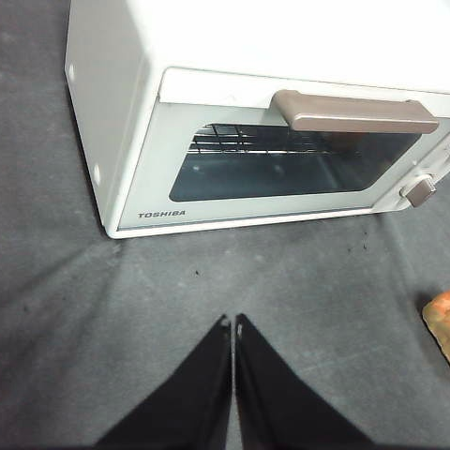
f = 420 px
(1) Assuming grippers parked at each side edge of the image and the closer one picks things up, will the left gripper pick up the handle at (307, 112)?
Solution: no
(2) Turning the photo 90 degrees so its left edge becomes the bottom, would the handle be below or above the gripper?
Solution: above
